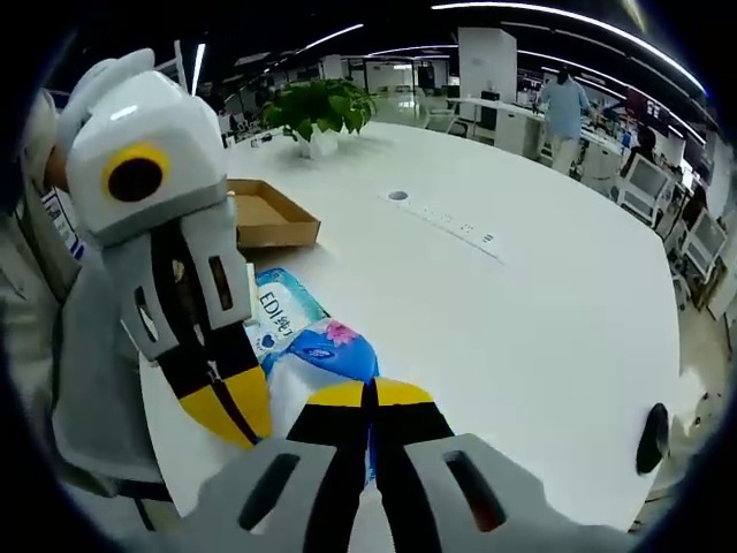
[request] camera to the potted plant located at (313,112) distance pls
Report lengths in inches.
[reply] 23.9
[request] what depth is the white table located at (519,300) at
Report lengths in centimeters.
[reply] 27.9
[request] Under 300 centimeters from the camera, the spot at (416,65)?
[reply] no
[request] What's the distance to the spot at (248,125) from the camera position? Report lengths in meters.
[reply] 4.525
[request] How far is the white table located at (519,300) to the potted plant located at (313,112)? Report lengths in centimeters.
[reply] 72.0
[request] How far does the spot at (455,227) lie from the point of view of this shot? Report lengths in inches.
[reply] 15.7
